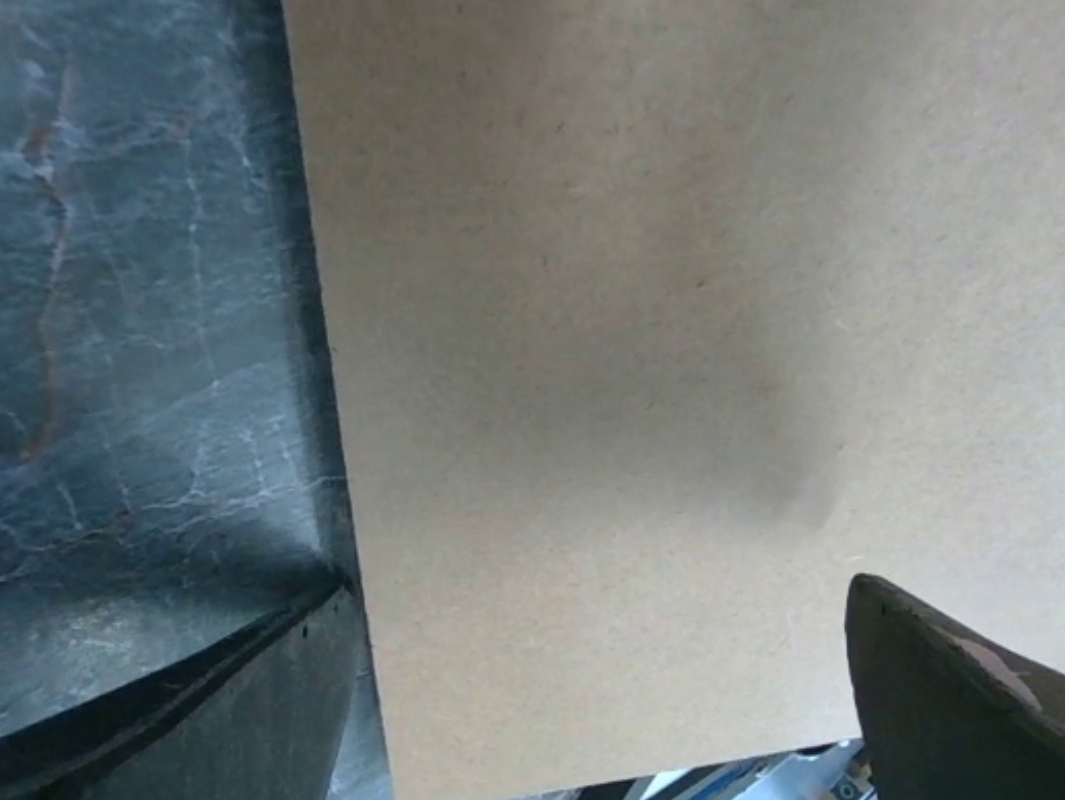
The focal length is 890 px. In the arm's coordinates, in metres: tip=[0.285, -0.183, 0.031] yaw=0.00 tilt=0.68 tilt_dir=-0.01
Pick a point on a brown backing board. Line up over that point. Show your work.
Brown backing board: pixel (928, 285)
Going straight down, the gripper lands at: (560, 555)
Offset right in the picture: about 0.056 m
Offset up in the picture: about 0.042 m
Picture right, in the arm's axes = (cos(yaw), sin(yaw)) = (cos(0.00), sin(0.00)) = (1.000, 0.000)
Picture up, in the arm's axes = (-sin(yaw), cos(yaw)) = (0.000, 1.000)
Move = offset right * picture right + offset up * picture up = 0.056 * (1.000, 0.000) + 0.042 * (0.000, 1.000) = (0.056, 0.042) m
Goal = tip + move = (0.285, -0.183) + (0.056, 0.042) = (0.341, -0.141) m
Length of the move = sqrt(0.056^2 + 0.042^2) = 0.070 m
Lined up before moving (within 0.02 m)? 0.070 >= 0.02, so no
